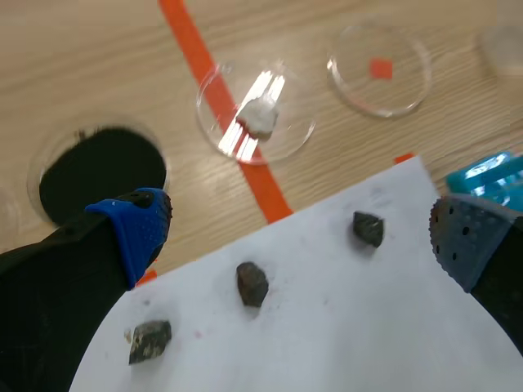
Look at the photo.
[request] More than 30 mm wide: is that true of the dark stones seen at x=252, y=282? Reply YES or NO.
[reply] NO
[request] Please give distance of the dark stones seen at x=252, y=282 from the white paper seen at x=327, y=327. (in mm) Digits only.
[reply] 63
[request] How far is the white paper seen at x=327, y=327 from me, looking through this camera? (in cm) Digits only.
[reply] 21.5
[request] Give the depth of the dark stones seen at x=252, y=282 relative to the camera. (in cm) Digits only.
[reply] 19.7
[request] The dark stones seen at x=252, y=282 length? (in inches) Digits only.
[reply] 1.2
